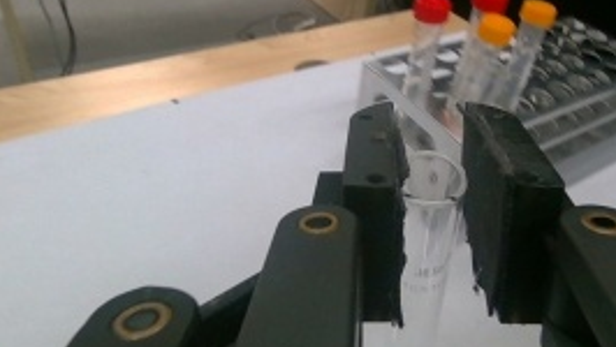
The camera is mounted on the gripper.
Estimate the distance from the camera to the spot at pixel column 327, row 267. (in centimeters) Depth: 6.4 cm.
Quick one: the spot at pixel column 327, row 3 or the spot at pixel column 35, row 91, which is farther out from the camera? Farther: the spot at pixel column 327, row 3
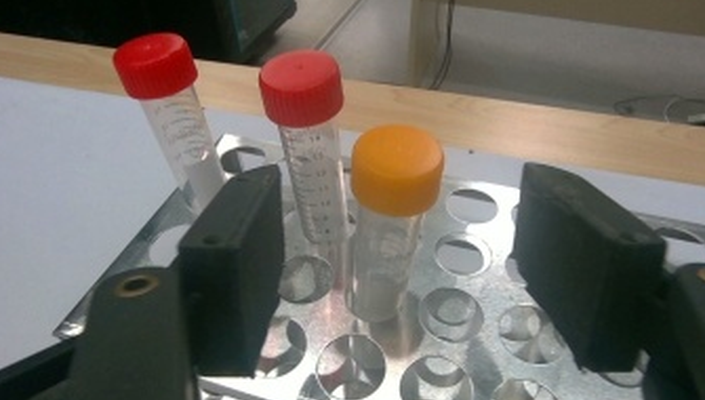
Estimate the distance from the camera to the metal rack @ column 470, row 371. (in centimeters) Depth: 12.1 cm.
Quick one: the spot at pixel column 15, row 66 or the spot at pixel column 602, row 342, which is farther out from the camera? Farther: the spot at pixel column 15, row 66
